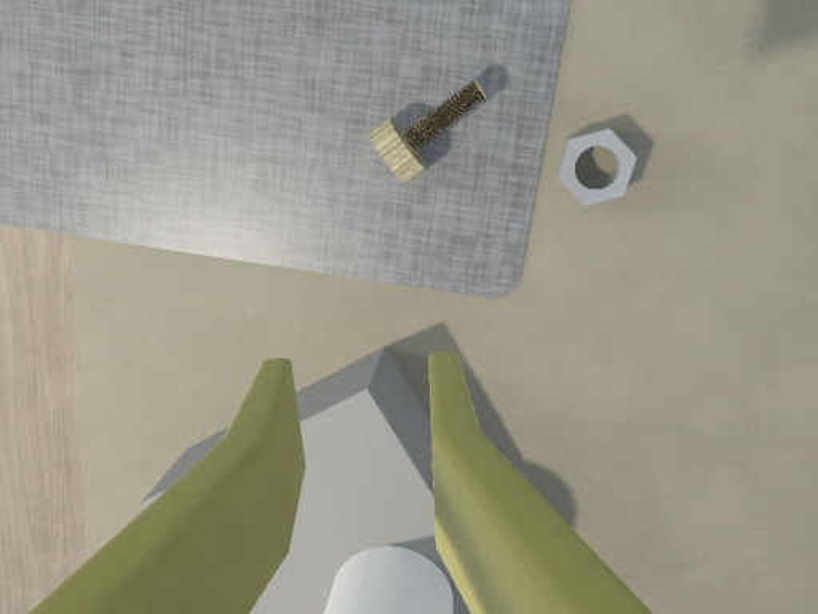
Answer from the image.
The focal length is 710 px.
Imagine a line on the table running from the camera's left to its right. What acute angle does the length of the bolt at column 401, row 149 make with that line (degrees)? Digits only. 36
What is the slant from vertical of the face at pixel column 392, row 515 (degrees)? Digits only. 90
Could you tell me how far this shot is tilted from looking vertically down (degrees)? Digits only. 18
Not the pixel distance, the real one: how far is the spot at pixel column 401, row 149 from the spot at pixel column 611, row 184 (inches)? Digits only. 3
